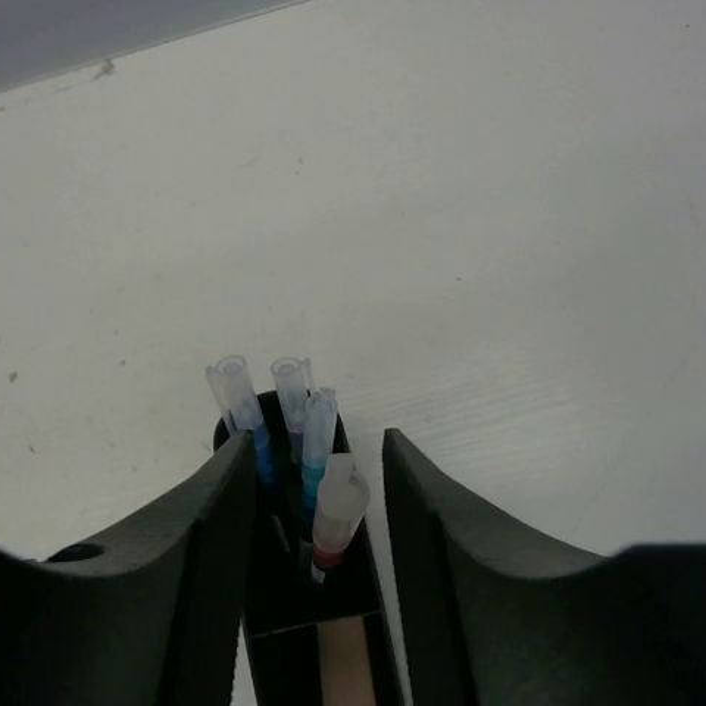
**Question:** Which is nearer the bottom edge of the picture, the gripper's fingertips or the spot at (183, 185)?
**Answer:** the gripper's fingertips

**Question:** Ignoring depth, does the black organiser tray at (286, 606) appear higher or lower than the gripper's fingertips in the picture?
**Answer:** lower

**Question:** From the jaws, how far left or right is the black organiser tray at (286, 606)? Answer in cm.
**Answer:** 1.3 cm to the left

